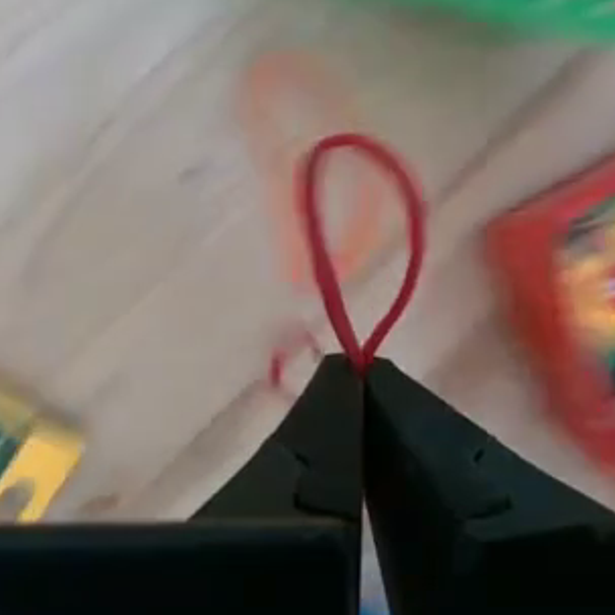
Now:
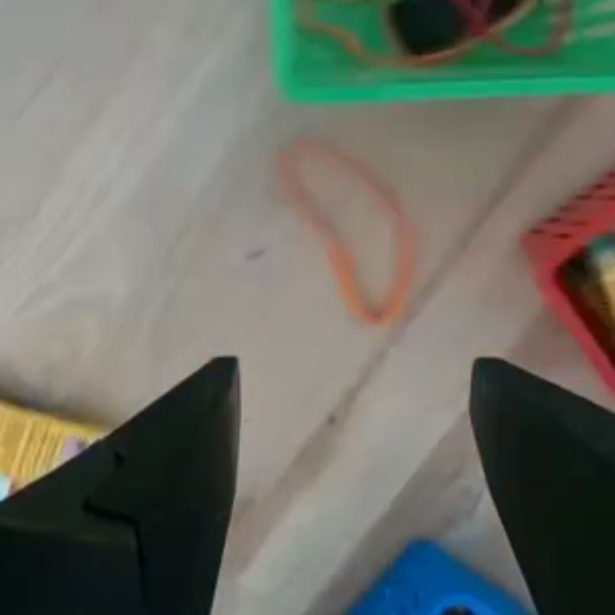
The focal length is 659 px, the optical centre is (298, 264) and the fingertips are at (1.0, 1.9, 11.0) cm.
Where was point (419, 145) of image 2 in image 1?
[406, 89]
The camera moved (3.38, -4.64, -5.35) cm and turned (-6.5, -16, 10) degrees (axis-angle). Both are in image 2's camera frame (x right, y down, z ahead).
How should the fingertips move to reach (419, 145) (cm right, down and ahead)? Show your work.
Match in image 1: (406, 89)
Lens distortion: small
With the camera's turn undone = (406, 89) rotated by (6.5, 16, -10) degrees = (573, -49)
Shift in y = -49 − 145 = -194 px
Pixels from centre = -49 − 264 = -313 px
Depth = (focal length × move down − pixels from centre × move ahead) / shift = (659 × (-4.64) − (-313) × (-5.35)) / (-194) = (-3057.76 − 1674.55) / (-194) = -4732.31 / (-194) = 24.4 cm
Right of the camera = (x − centre x) × depth / focal length = (419 − 298) × 24.4 / 659 = 4.5 cm
Down from the camera = (y − centre y) × depth / focal length = (145 − 264) × 24.4 / 659 = -4.4 cm
Offset = (right, down, depth) − fingertips = (4.5, -4.4, 24.4) − (1.0, 1.9, 11.0) = (3.5, -6.3, 13.4) cm
Between the fingers? no
